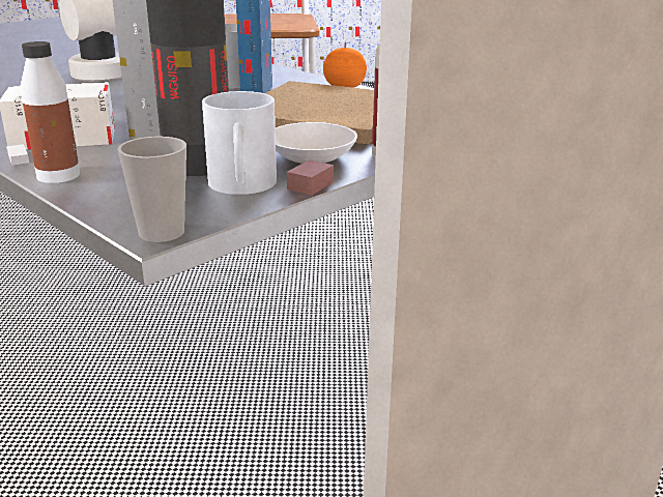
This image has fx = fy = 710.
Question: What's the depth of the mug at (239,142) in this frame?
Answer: about 76.5 cm

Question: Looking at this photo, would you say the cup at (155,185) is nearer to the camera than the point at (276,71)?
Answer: yes

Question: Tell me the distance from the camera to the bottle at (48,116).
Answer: about 81.9 cm

